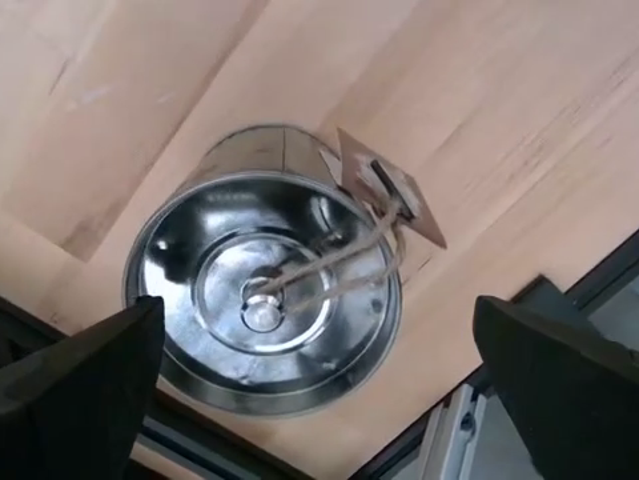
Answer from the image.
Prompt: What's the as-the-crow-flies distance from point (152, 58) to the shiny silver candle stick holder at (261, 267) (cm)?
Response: 10.9 cm

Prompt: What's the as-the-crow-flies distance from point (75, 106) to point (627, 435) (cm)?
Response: 20.2 cm

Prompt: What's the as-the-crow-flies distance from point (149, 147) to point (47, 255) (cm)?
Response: 7.6 cm

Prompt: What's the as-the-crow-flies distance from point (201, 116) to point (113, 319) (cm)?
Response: 11.6 cm

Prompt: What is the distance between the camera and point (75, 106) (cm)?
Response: 17.4 cm

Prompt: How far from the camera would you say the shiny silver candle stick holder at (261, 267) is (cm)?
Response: 12.0 cm

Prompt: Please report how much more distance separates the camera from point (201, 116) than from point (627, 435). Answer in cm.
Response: 11.1 cm

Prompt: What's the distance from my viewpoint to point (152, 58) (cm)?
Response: 17.0 cm

